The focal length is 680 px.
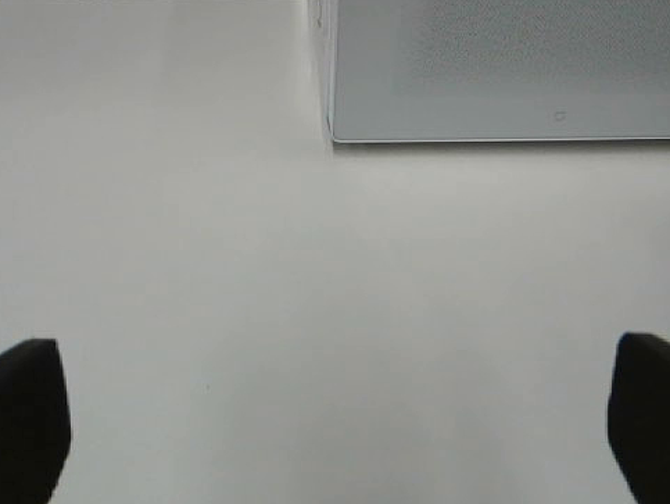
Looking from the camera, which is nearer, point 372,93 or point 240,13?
point 372,93

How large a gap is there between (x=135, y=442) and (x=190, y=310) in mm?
87

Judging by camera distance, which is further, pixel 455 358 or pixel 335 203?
pixel 335 203

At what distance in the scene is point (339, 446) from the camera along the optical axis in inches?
14.97

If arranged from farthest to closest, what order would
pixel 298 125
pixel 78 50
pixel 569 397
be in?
pixel 78 50 → pixel 298 125 → pixel 569 397

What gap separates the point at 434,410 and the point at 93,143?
0.331 meters

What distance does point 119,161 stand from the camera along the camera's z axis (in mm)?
522

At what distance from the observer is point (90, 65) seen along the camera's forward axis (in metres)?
0.599

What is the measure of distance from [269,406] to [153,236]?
154 mm

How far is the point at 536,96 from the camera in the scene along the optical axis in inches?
19.25

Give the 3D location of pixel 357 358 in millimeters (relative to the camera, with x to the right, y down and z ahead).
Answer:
(13, 64, 414)

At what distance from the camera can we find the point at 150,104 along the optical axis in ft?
1.856

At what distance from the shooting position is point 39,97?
57.0 cm

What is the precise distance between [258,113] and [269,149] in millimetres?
46

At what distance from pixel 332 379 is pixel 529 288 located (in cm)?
14.4

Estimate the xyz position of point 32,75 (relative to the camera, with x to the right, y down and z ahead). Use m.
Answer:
(-0.261, -0.152, 0.589)

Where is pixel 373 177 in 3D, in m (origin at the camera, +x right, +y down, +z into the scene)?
(0.029, -0.056, 0.511)

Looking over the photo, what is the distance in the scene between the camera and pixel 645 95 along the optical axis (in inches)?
19.33

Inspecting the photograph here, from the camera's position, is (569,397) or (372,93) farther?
(372,93)

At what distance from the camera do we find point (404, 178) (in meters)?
0.512

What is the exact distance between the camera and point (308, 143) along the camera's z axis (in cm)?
53.7

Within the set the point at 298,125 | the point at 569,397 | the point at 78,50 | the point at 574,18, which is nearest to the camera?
the point at 569,397

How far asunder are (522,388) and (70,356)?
0.872 feet
